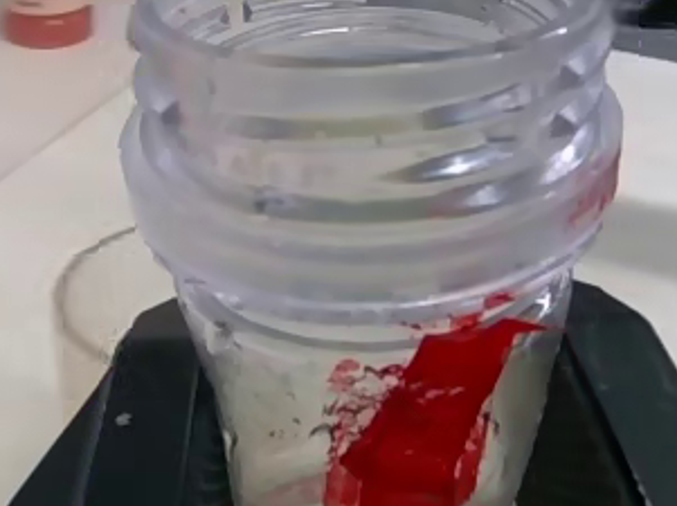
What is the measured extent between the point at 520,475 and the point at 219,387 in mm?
29

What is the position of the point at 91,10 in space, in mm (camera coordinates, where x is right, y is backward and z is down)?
(-176, -610, -172)

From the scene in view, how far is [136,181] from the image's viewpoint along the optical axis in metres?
0.068

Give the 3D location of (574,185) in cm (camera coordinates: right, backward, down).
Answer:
(1.7, -6.5, -0.5)

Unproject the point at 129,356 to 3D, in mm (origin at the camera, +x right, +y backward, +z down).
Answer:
(-18, -74, 9)

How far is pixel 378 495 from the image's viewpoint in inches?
2.94

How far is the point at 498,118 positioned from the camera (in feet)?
0.200

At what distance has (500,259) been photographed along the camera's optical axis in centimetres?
6.4

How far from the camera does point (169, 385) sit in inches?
2.78

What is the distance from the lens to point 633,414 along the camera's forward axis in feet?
0.219

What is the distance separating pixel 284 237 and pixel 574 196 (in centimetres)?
2.1

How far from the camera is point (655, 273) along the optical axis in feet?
1.390

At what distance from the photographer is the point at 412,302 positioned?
6.4 centimetres

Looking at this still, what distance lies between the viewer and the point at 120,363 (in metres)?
0.073
